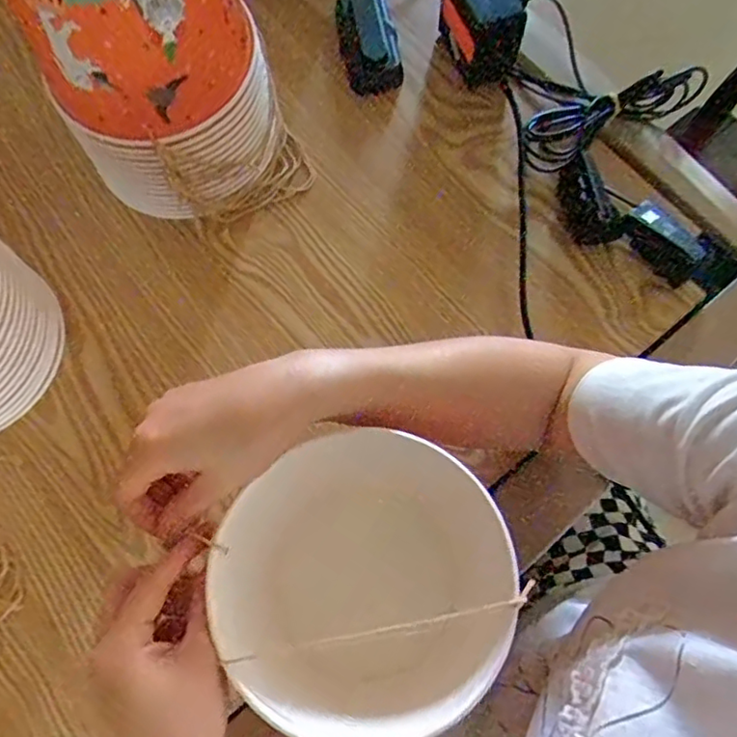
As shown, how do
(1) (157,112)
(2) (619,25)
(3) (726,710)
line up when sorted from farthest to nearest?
(2) (619,25) > (1) (157,112) > (3) (726,710)

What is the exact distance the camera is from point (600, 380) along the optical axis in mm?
383

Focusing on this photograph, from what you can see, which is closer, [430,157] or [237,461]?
[237,461]

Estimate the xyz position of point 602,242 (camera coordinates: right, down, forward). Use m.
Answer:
(0.198, -0.106, 0.526)

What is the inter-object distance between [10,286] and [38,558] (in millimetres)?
201

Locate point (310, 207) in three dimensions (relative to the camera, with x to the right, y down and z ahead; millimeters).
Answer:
(-52, -143, 552)

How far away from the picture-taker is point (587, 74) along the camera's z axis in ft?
2.062

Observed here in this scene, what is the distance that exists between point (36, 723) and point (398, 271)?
428 mm

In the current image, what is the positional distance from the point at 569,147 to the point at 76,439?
476mm

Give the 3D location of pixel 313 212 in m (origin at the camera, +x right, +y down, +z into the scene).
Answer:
(-0.048, -0.138, 0.550)

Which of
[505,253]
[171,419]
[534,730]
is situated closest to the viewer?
[171,419]

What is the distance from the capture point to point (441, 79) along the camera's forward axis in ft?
1.924

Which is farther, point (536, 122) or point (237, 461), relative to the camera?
point (536, 122)

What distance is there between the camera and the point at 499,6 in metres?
0.543

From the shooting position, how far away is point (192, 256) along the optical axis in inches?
21.07

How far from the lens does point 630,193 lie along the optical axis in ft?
1.742

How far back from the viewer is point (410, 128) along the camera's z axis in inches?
22.78

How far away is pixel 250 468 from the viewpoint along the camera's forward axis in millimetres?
333

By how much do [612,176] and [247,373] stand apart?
14.96 inches

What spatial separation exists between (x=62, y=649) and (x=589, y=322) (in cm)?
47.5

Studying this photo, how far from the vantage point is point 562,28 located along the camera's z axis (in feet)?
1.857

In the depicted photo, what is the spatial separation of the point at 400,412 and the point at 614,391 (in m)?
0.127

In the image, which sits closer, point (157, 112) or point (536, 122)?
point (157, 112)
